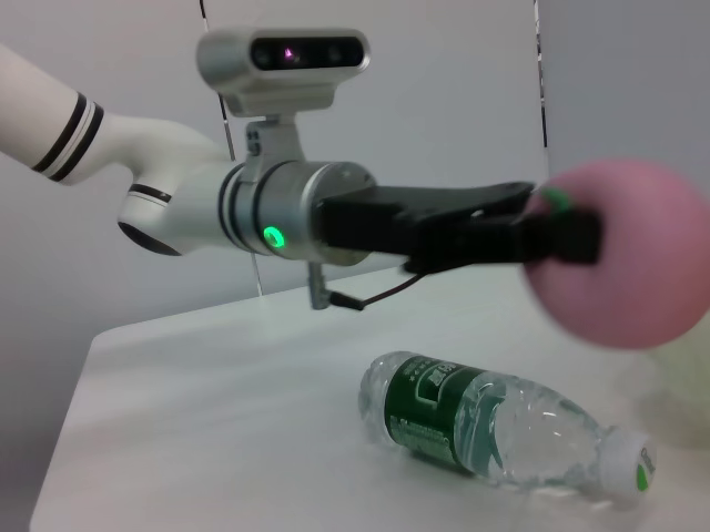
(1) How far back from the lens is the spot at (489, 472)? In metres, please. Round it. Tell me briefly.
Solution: 0.37 m, roughly.
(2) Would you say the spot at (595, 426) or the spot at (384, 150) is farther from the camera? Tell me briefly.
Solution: The spot at (384, 150) lies farther out.
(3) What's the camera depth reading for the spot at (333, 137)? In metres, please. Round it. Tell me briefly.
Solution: 0.81 m or so.
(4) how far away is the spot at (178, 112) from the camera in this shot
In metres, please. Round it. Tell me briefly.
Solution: Depth: 0.76 m.
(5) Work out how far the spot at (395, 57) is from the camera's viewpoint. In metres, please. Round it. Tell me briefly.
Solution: Maybe 0.80 m.
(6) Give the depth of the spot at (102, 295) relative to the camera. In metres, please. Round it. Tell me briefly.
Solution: Roughly 0.79 m.
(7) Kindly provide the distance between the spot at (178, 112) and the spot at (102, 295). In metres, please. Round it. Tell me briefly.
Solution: The distance is about 0.23 m.
